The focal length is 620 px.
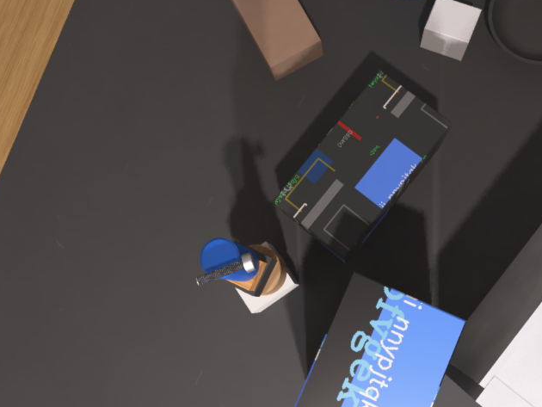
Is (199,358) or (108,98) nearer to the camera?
(199,358)

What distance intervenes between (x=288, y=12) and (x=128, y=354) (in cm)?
30.8

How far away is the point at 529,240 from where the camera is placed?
47.3 centimetres

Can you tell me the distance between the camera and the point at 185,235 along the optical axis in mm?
516

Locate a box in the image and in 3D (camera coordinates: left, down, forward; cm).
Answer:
(363, 166), at (-6.5, -2.6, 42.9)

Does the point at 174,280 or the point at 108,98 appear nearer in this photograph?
the point at 174,280

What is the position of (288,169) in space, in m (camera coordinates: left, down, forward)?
(-0.015, -0.028, 0.512)

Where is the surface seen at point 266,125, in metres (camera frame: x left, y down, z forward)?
(0.004, -0.066, 0.520)

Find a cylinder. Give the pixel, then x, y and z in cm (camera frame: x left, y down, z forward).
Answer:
(225, 256), at (2.3, 2.7, 31.7)

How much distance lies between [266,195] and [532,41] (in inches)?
9.91

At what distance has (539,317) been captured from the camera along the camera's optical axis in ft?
1.03

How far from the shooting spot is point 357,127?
1.423ft

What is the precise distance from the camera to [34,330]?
52.2 centimetres

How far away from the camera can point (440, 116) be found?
42.6cm

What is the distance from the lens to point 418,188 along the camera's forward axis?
1.620ft

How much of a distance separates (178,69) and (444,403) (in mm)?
351

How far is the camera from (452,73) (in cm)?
50.4

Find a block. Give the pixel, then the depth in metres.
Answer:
(269, 9), 0.503 metres
